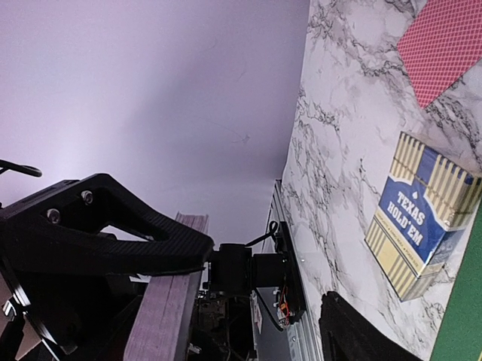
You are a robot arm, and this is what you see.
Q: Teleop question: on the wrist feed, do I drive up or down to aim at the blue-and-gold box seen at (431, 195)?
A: up
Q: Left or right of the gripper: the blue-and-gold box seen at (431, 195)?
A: right
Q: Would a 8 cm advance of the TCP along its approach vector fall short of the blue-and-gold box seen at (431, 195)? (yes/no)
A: no
